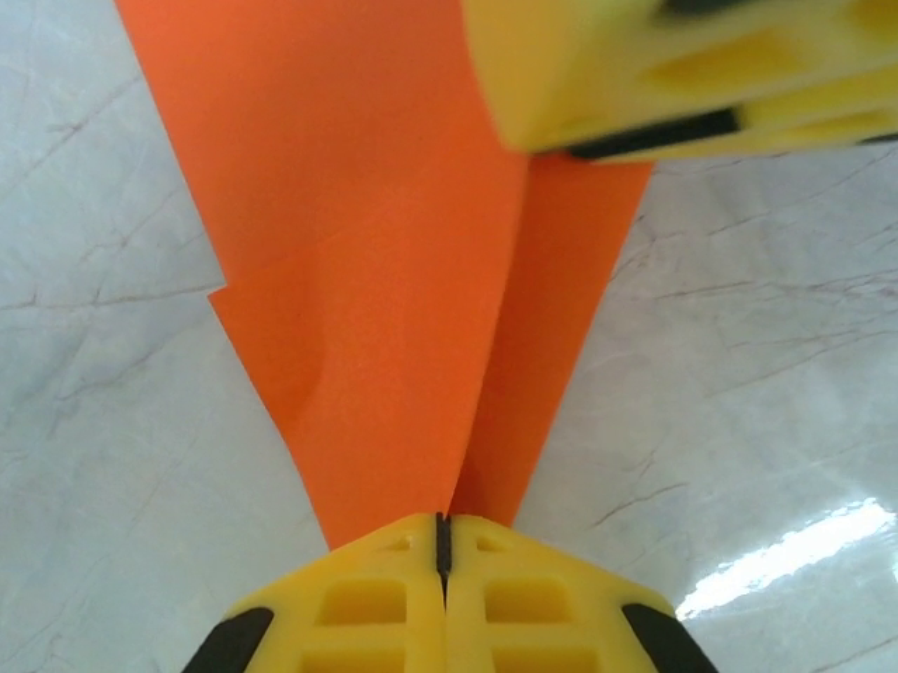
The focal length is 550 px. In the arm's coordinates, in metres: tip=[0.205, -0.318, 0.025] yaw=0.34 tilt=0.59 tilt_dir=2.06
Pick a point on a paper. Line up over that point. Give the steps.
Paper: at (392, 281)
Spot straight below the gripper: (450, 533)
Offset right in the image ~ -0.012 m
Offset up in the image ~ 0.048 m
Image right, in the arm's axes = (cos(yaw), sin(yaw)) = (cos(0.34), sin(0.34)) = (0.943, 0.333)
Image up, in the arm's axes = (-sin(yaw), cos(yaw)) = (-0.333, 0.943)
Move = offset right * image right + offset up * image up = -0.012 * (0.943, 0.333) + 0.048 * (-0.333, 0.943) = (-0.027, 0.041) m
Goal = tip + move = (0.205, -0.318) + (-0.027, 0.041) = (0.178, -0.277) m
Distance to move = sqrt((-0.027)**2 + 0.041**2) = 0.049 m
Lined up before the move (within 0.02 m)? 0.049 >= 0.02, so no
